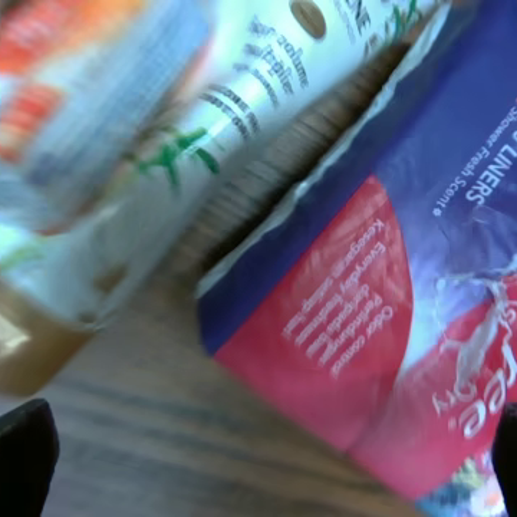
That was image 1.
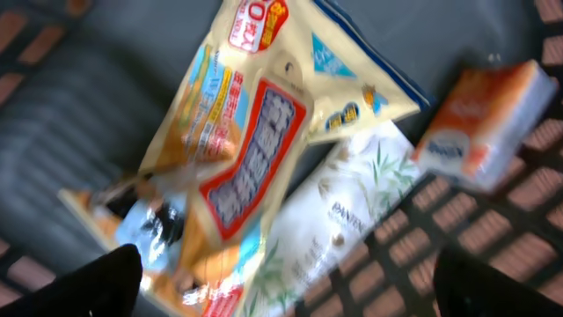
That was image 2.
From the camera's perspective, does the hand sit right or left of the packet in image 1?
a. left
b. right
a
